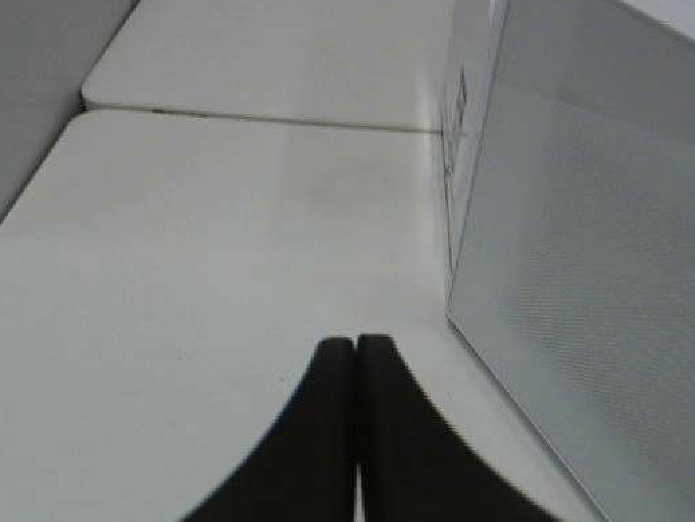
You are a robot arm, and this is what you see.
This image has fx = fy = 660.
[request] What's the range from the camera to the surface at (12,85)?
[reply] 53.3 centimeters
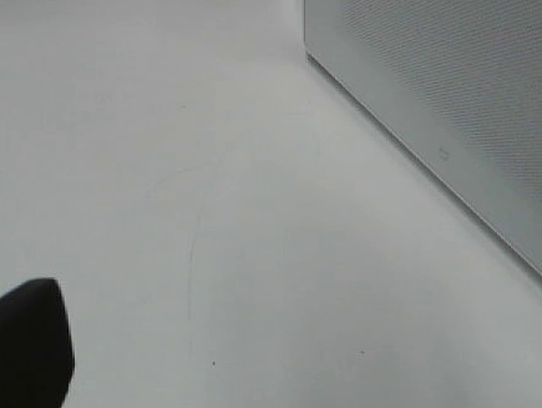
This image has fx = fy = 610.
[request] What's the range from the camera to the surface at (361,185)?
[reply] 46.3 centimeters
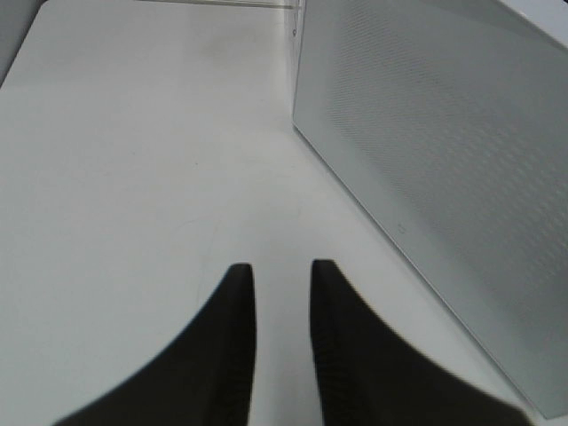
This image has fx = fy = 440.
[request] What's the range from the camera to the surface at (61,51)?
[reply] 57.5 centimeters
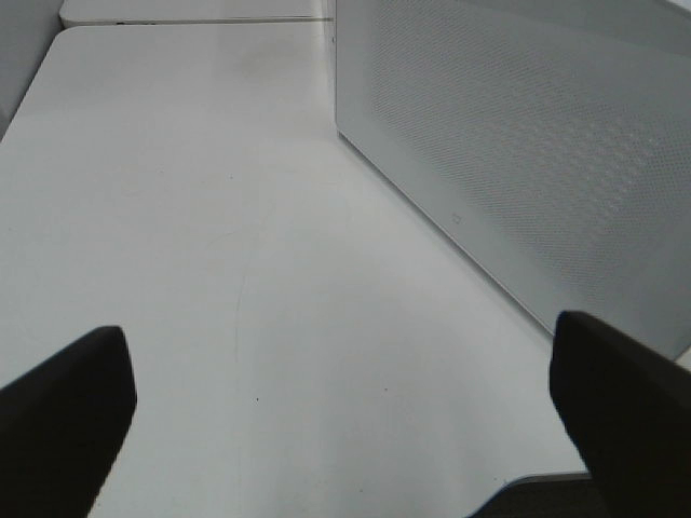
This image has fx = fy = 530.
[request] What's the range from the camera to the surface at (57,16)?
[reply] 69.9 centimeters
